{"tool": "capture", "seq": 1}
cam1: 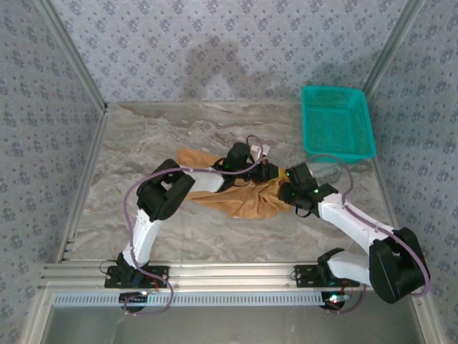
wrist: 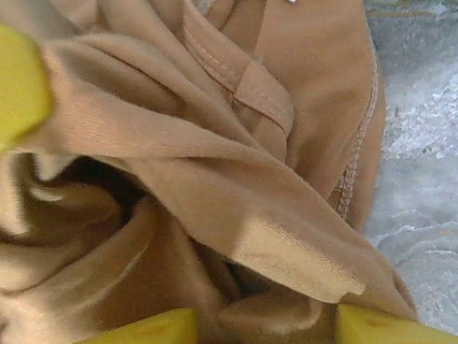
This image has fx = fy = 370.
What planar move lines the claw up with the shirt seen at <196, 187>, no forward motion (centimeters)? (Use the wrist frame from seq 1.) 1.4 centimetres left, 4.0 centimetres up
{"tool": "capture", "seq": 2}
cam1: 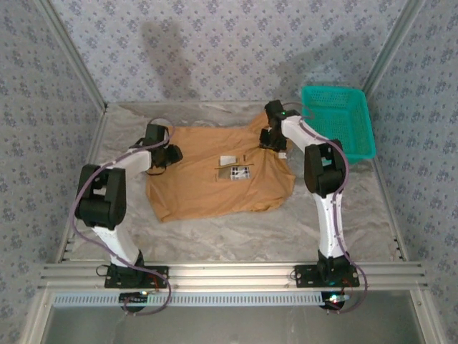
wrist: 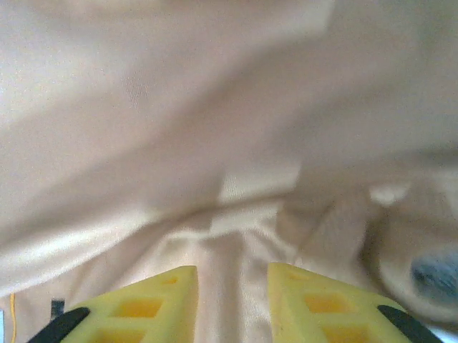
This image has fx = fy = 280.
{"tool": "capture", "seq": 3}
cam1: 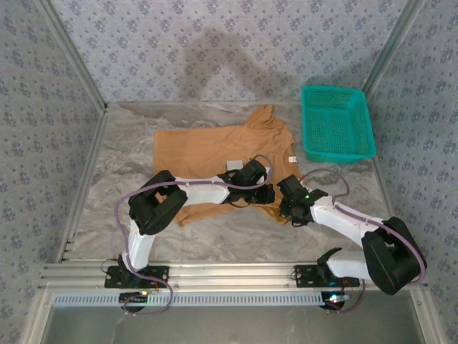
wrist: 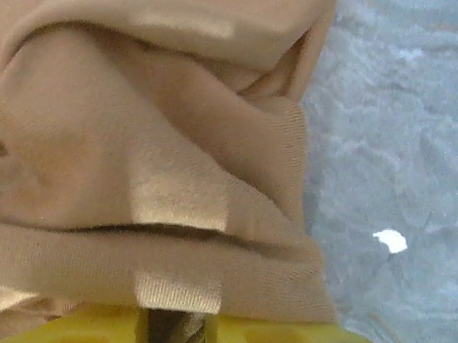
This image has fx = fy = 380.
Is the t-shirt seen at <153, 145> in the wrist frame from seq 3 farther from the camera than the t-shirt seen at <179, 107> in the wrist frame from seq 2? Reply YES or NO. NO
